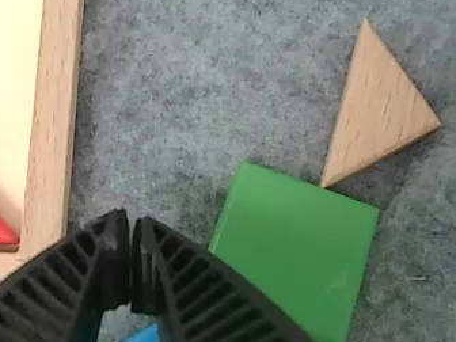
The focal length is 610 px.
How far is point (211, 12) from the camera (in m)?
0.174
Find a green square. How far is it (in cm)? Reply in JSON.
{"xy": [297, 238], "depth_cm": 14.7}
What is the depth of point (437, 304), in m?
0.154
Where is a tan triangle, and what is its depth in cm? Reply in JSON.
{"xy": [386, 113], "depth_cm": 16.0}
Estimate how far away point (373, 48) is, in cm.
16.6
